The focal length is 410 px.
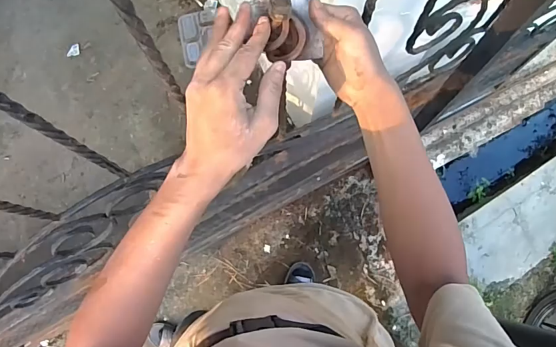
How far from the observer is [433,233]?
394 millimetres

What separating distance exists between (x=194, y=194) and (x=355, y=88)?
0.190 meters

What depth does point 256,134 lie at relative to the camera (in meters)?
0.345

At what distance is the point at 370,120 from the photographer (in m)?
0.413

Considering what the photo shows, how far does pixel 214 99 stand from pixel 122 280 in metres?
0.178

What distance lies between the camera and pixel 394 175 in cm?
41.2

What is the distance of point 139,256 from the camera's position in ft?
1.121

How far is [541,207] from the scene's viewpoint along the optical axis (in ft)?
5.440

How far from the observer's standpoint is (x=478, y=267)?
157.6 cm

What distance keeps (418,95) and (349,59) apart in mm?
581

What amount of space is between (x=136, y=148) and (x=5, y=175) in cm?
55.4

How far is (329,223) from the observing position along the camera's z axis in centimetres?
143.3

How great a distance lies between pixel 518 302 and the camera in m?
1.548

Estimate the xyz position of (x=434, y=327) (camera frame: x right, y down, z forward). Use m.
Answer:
(0.145, 0.136, 0.335)

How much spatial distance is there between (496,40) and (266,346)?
0.528 meters

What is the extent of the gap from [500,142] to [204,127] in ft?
7.286

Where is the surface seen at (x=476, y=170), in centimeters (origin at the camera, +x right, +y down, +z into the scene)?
(111.3, -4.8, 212.1)

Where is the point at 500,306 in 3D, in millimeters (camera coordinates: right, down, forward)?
(989, 546, 1536)
